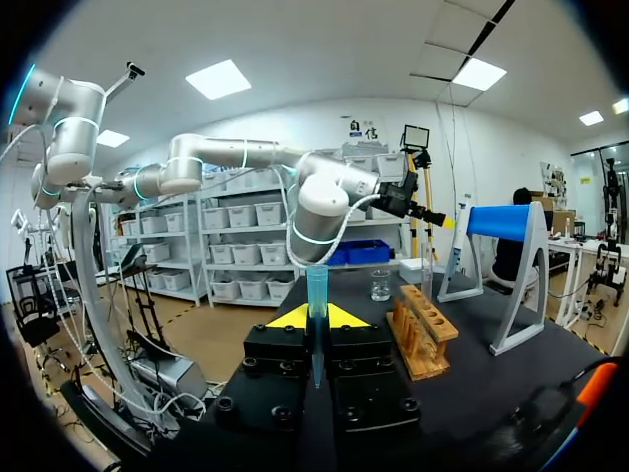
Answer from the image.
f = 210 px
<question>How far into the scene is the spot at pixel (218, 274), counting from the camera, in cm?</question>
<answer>approx. 264.4 centimetres</answer>
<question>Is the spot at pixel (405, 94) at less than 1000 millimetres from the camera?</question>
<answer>nope</answer>
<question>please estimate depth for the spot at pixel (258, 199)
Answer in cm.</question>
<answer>approx. 259.9 centimetres</answer>
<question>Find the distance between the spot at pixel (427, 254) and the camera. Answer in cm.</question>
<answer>approx. 32.5 centimetres</answer>
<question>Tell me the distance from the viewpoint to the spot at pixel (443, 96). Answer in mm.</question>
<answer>approx. 2053 millimetres</answer>
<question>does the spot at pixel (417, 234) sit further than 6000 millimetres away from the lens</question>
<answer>nope</answer>
